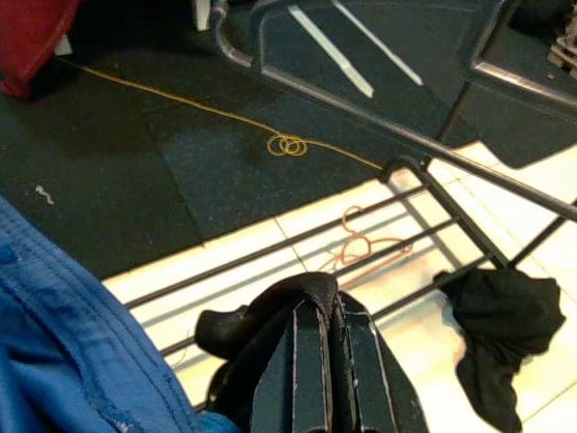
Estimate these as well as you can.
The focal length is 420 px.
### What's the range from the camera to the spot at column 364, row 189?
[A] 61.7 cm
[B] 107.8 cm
B

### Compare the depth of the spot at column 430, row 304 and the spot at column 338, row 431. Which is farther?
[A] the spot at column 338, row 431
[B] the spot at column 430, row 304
B

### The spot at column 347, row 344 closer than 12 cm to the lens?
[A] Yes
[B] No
A

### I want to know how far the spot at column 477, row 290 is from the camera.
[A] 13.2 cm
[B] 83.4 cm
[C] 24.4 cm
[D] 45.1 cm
B

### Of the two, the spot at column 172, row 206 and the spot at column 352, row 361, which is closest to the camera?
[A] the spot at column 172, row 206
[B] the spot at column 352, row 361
B

